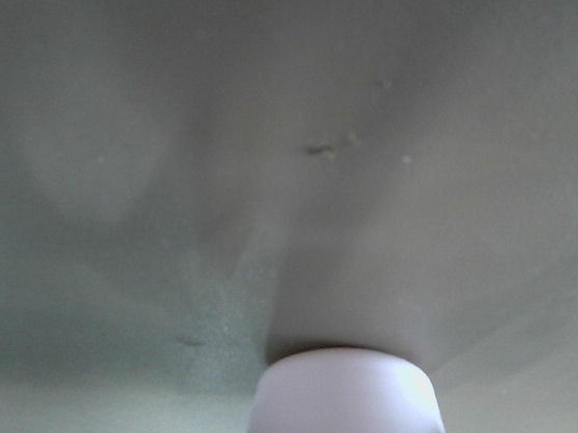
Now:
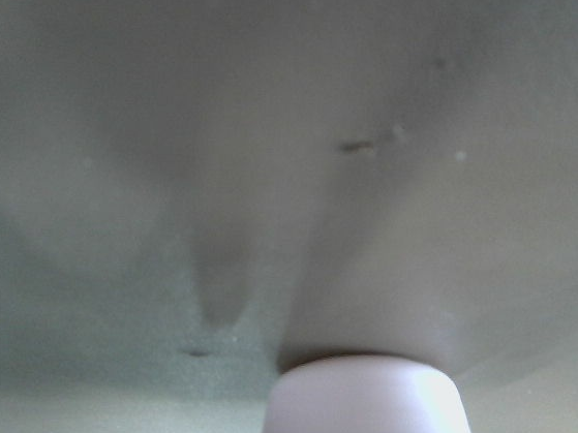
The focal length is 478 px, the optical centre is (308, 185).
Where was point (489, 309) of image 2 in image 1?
[453, 303]
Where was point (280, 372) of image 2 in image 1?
[268, 364]
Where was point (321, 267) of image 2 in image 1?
[298, 258]
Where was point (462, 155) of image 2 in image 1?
[408, 159]
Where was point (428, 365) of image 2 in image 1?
[405, 360]
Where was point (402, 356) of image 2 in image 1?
[380, 349]
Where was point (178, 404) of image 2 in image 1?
[175, 397]
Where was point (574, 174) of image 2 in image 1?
[504, 177]
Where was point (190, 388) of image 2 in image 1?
[187, 379]
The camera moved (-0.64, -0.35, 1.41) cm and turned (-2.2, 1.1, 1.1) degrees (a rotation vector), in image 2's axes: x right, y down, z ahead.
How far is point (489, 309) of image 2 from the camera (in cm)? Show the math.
Same point in image 1: (453, 303)
Lens distortion: small
Without the rotation = (453, 303) rotated by (2.2, -1.1, -1.1) degrees = (444, 280)
Disparity in x = 444 - 489 = -45 px
Pixels from centre = 444 - 308 = 136 px
Depth = (focal length * move right - pixels from centre * move ahead) / disparity = (478 * (-0.64) - 136 * 1.41) / (-45) = (-305.92 - 191.76) / (-45) = -497.68 / (-45) = 11.1 cm
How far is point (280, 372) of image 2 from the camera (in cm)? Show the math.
Same point in image 1: (268, 364)
Lens distortion: small
Without the rotation = (268, 364) rotated by (2.2, -1.1, -1.1) degrees = (263, 344)
Disparity in y = 344 - 372 = -28 px
Pixels from centre = 344 - 185 = 159 px
Depth = (focal length * move down - pixels from centre * move ahead) / disparity = (478 * (-0.35) - 159 * 1.41) / (-28) = (-167.3 - 224.19) / (-28) = -391.49 / (-28) = 14.0 cm
